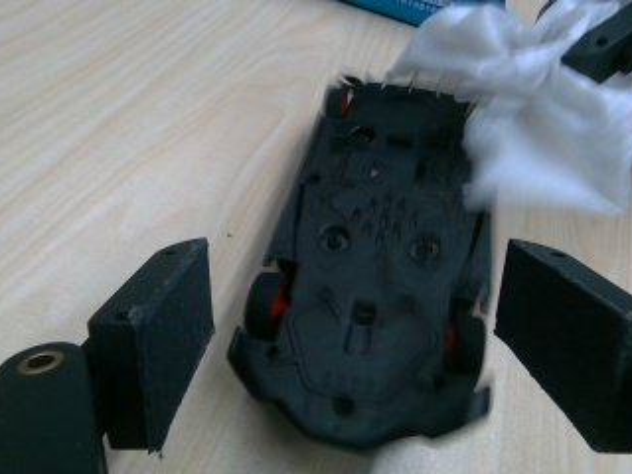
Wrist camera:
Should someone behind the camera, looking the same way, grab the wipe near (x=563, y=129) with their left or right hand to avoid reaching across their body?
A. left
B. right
B. right
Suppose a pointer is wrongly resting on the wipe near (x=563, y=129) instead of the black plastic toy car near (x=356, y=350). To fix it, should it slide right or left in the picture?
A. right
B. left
B. left
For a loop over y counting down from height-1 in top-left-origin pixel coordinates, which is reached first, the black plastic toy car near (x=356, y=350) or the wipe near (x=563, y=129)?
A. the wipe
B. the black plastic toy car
B. the black plastic toy car
